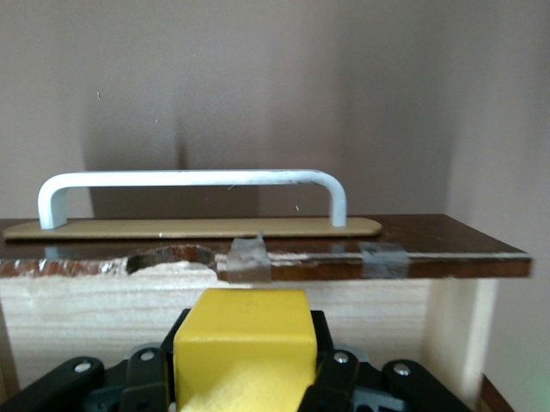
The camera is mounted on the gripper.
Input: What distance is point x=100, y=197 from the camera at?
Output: It's roughly 334 millimetres from the lens.
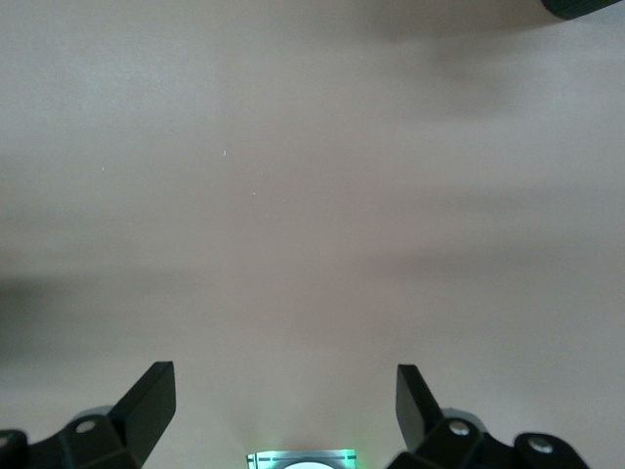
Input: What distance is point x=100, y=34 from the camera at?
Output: It's roughly 473 millimetres from the lens.
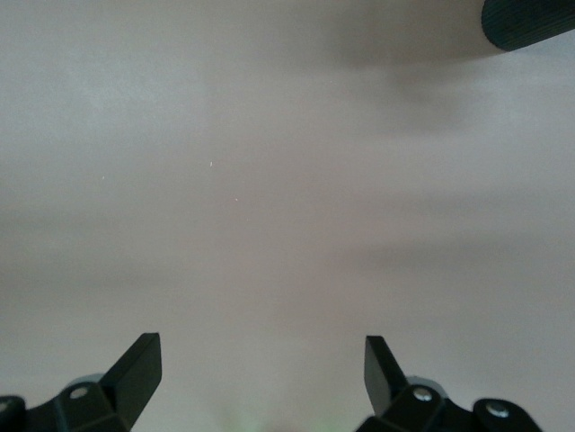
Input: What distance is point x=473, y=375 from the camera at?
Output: It's roughly 626 millimetres from the lens.
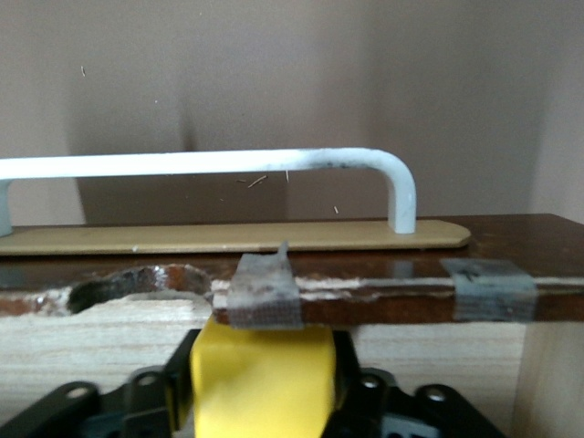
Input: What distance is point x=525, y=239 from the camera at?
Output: It's roughly 127 millimetres from the lens.
